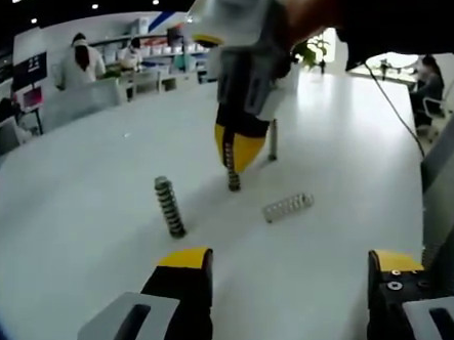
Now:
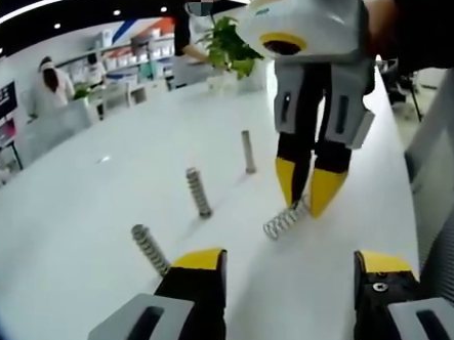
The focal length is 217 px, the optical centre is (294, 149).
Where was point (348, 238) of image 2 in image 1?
[358, 225]
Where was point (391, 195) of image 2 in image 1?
[404, 195]
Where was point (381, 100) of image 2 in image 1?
[406, 115]
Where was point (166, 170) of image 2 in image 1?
[192, 148]
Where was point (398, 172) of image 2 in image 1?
[413, 177]
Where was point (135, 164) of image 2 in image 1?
[162, 140]
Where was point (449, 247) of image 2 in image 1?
out of view
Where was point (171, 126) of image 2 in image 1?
[201, 113]
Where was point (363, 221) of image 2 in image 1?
[374, 213]
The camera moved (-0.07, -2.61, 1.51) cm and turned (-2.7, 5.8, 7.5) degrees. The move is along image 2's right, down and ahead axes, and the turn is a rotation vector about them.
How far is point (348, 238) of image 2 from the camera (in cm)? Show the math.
Match in image 1: (358, 225)
Lens distortion: too large to triangulate
Estimated depth ≈ 18.3 cm
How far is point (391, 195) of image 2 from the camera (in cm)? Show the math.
Match in image 1: (404, 195)
Lens distortion: too large to triangulate
Estimated depth ≈ 23.1 cm
